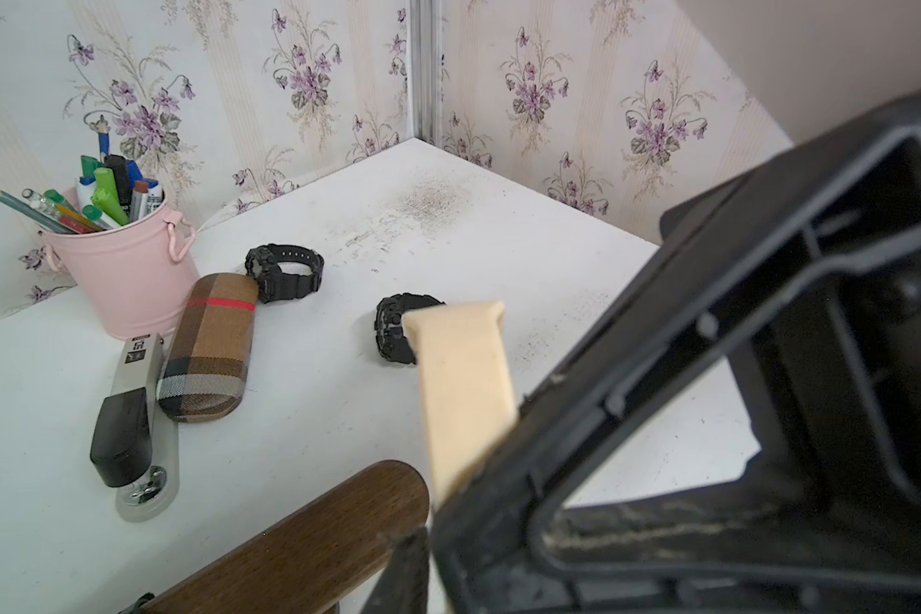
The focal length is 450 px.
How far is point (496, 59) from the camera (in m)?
0.729
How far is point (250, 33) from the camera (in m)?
0.561
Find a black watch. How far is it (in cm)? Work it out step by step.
Position in the image: (283, 284)
Edge pixels: (281, 244), (289, 299)
Apparent span = sqrt((289 - 281)^2 + (299 - 244)^2) = 56 px
Actual span ≈ 6.1 cm
Distance from the camera = focal length * actual span / apparent span = 450 * 6.1 / 56 = 49.0 cm
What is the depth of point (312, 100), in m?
0.667
